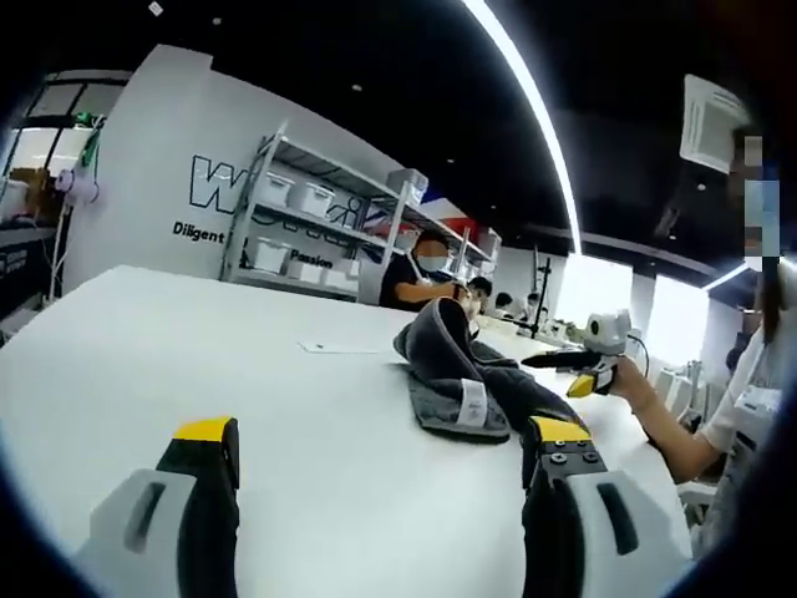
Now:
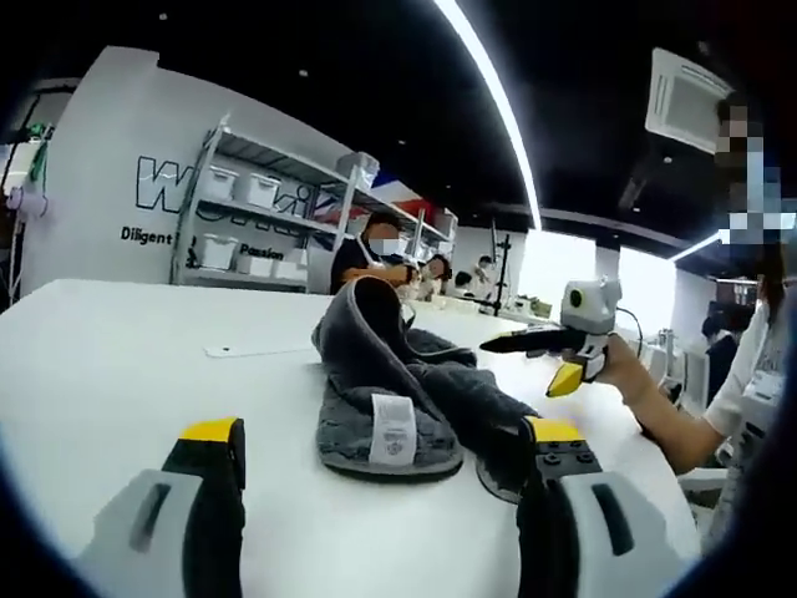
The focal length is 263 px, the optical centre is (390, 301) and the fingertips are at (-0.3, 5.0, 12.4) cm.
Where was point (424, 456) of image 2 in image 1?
[489, 423]
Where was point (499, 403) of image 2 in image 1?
[538, 391]
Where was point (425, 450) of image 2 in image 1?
[490, 419]
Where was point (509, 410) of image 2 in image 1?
[544, 397]
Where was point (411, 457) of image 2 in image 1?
[482, 422]
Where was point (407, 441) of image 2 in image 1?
[481, 411]
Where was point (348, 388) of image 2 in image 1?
[431, 379]
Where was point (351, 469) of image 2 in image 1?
[444, 429]
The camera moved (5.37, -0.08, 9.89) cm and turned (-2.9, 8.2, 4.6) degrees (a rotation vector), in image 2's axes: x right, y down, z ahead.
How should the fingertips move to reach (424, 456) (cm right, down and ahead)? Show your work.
Match in image 1: (489, 423)
Lens distortion: large, but it has little effect on this depth
With the camera's turn undone = (489, 423) rotated by (2.9, -8.2, -4.6) degrees = (455, 396)
Parallax in y = 396 - 456 = -60 px
Pixels from centre = 396 - 301 = 95 px
Depth = (focal length × move down - pixels from centre × move ahead) / parallax = (263 × (-0.08) - 95 × 9.89) / (-60) = (-21.04 - 939.55) / (-60) = -960.59 / (-60) = 16.0 cm
Right of the camera ≈ 2.3 cm
Down from the camera ≈ 10.8 cm
From the fingertips = (right, down, depth) - fingertips = (2.3, 10.8, 16.0) - (-0.3, 5.0, 12.4) = (2.6, 5.8, 3.6) cm
Between the fingers? no
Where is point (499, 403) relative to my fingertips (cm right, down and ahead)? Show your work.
Match in image 1: (538, 391)
Lens distortion: too large to triangulate
Depth ≈ 17.9 cm
Right of the camera ≈ 8.4 cm
Down from the camera ≈ 7.8 cm
From the fingertips = (right, down, depth) - fingertips = (8.4, 7.8, 17.9) - (-0.3, 5.0, 12.4) = (8.7, 2.8, 5.5) cm
Between the fingers? no
